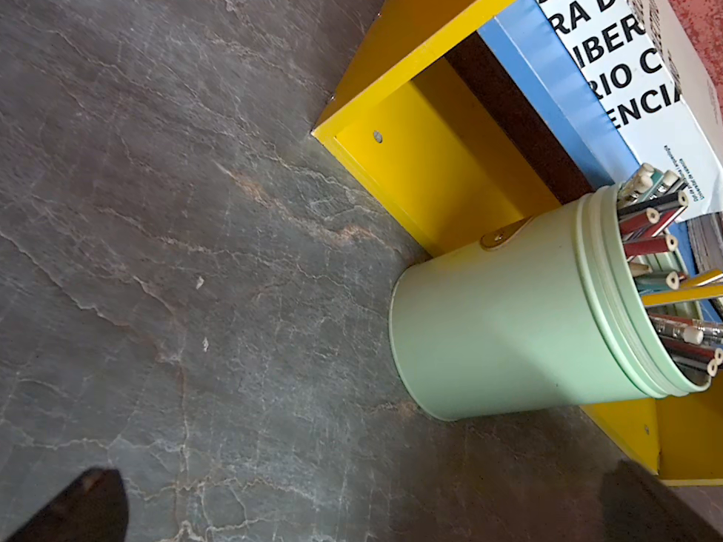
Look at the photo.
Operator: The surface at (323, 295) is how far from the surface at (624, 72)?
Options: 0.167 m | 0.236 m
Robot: 0.236 m
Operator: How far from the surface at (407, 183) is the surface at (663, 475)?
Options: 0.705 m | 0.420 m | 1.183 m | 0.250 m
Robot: 0.420 m
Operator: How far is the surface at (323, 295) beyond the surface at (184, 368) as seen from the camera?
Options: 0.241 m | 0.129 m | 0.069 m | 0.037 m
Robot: 0.069 m
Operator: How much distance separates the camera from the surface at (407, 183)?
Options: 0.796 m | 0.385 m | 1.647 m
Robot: 0.385 m
